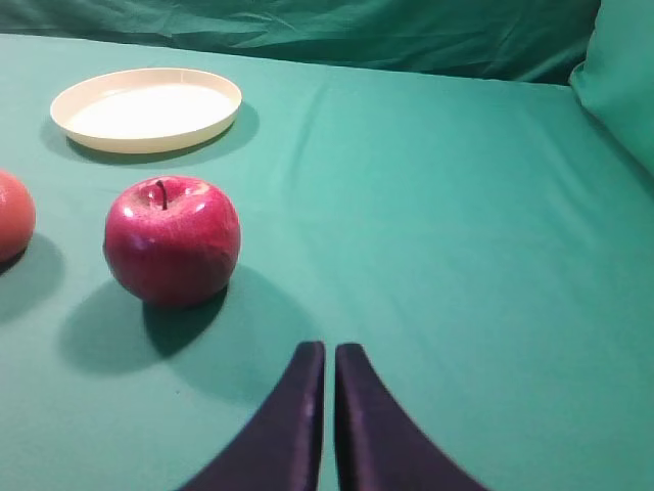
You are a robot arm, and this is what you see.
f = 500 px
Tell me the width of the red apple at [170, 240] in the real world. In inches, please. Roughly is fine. 3
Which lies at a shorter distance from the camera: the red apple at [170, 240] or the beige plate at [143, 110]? red apple
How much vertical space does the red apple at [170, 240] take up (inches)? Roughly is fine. 3
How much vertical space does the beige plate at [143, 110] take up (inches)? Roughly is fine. 1
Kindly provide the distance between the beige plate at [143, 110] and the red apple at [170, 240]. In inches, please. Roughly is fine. 13
